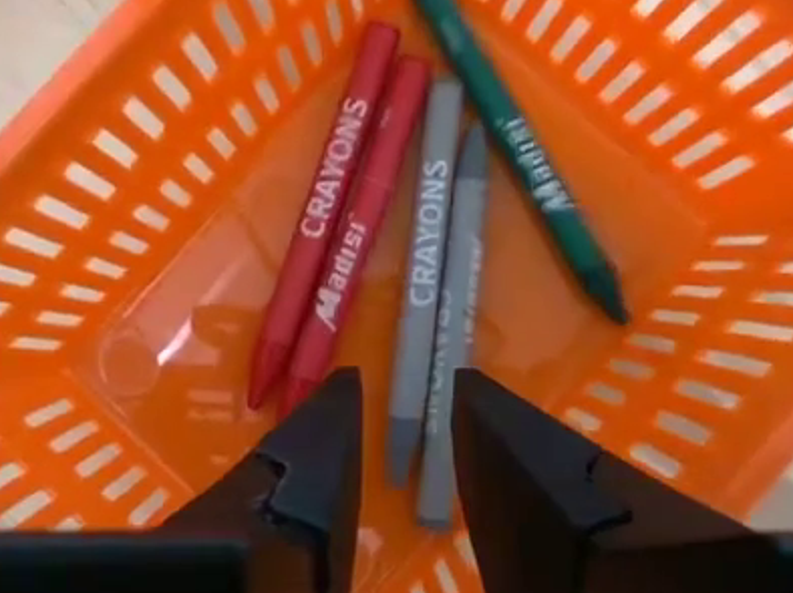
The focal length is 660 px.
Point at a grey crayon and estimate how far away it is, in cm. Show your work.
Location: (465, 248)
Edge pixels: (431, 527), (479, 125)
Size in the image = sqrt((479 - 431)^2 + (527 - 125)^2) = 405 px
Physical size: about 8.7 cm
Depth = focal length * physical size / size in the image = 660 * 8.7 / 405 = 14.2 cm
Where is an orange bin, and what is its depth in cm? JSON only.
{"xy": [9, 397], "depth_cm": 12.7}
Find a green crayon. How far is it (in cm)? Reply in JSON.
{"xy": [506, 123], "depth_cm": 14.4}
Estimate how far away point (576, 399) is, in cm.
14.3
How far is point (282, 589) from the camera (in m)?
0.04
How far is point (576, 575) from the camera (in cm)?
6.4
